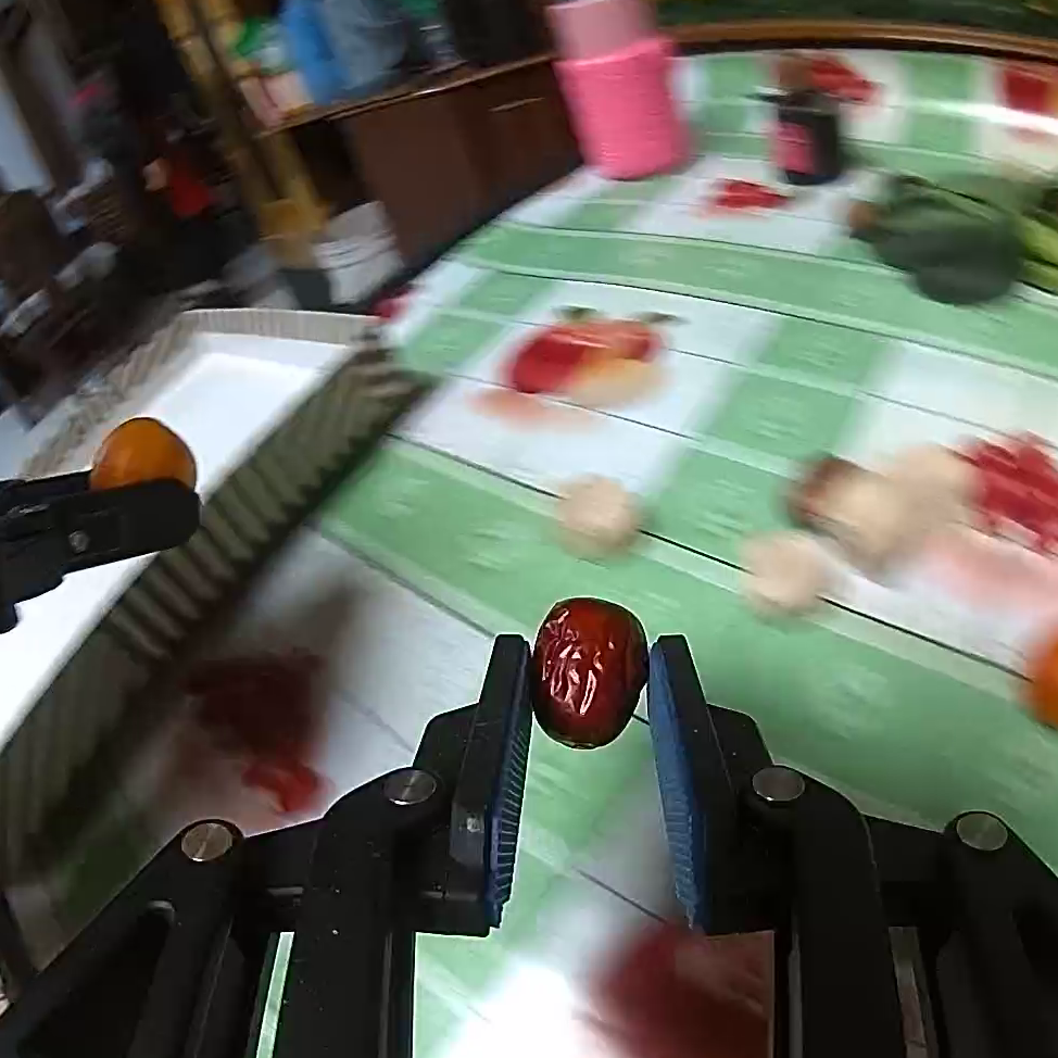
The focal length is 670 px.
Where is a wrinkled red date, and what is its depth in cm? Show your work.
Location: (589, 674)
Edges: (590, 597), (590, 748)
Size in pixels = 748 - 597 = 151 px
Actual size ~ 2.7 cm
Distance from the camera = focal length * actual size / size in pixels = 670 * 2.7 / 151 = 12.0 cm
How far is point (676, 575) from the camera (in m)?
0.218
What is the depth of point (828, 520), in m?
0.193
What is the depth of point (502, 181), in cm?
144.3
